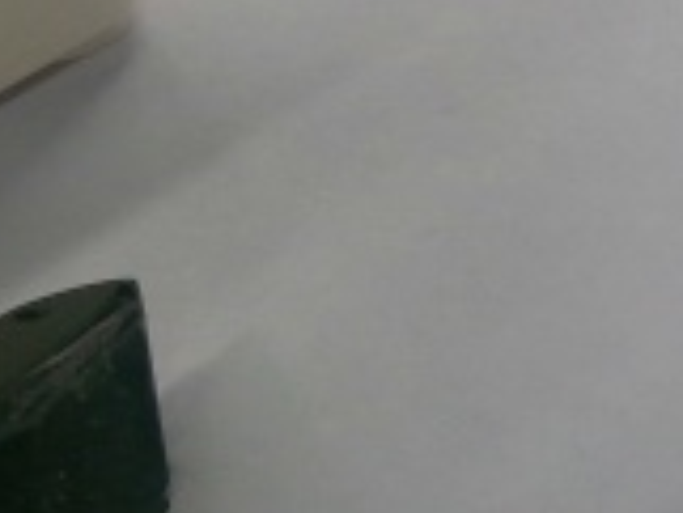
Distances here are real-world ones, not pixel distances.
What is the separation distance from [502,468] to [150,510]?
3.6 cm

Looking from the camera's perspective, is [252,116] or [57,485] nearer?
[57,485]

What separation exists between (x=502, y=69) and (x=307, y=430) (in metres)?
0.05

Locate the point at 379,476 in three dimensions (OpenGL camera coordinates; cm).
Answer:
(0.4, -2.3, -9.7)

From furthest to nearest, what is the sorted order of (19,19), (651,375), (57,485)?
(19,19), (651,375), (57,485)

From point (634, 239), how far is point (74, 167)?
6.9 centimetres

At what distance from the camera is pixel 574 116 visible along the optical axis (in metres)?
0.12

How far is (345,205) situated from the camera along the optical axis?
11.5cm

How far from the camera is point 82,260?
0.379ft

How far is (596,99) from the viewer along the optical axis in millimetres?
118

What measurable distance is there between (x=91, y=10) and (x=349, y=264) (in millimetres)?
46

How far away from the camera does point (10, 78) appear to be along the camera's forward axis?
0.12 m

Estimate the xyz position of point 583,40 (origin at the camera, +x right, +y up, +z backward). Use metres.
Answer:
(0.033, 0.029, -0.123)

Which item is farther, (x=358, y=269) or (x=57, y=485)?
(x=358, y=269)

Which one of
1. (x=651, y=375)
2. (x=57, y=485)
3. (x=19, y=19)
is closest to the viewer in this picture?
(x=57, y=485)

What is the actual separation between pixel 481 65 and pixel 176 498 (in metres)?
0.07

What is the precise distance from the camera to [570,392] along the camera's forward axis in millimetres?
98

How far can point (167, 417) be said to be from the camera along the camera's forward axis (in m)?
0.10

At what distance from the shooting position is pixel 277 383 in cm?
10.4

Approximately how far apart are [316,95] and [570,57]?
0.03 m

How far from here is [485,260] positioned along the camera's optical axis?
0.11 meters

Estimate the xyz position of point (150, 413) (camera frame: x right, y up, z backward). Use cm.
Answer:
(-1.7, -1.5, -8.8)

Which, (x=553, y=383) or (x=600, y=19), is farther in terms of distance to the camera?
(x=600, y=19)
